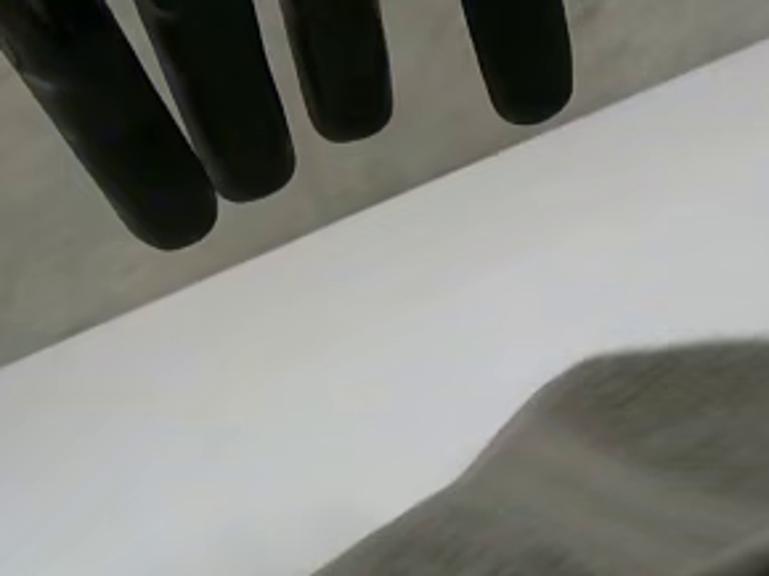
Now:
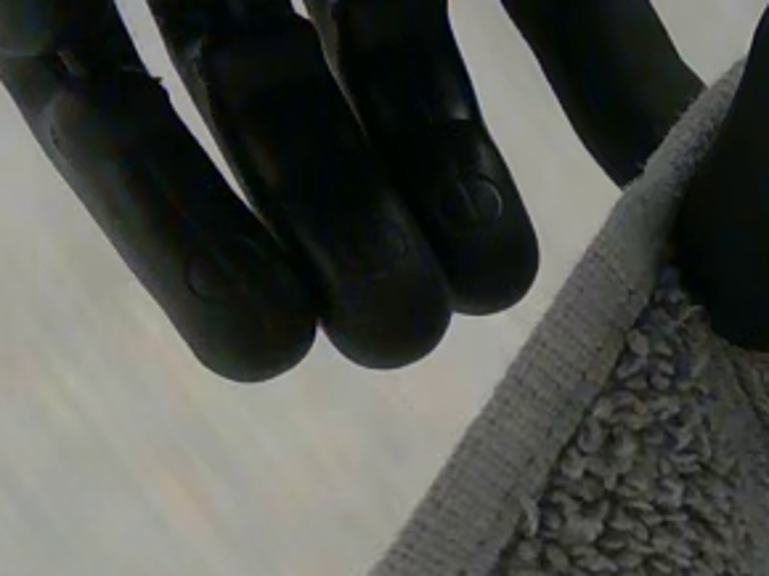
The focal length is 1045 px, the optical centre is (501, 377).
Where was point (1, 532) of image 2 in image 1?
out of view
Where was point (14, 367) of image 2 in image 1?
out of view
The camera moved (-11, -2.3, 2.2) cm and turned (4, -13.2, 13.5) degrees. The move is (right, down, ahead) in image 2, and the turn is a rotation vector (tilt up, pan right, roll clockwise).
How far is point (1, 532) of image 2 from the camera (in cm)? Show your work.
Match in image 1: out of view, so can't triangulate
Estimated depth ≈ 51.3 cm
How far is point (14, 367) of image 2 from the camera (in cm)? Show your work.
Match in image 1: out of view, so can't triangulate
Estimated depth ≈ 50.4 cm
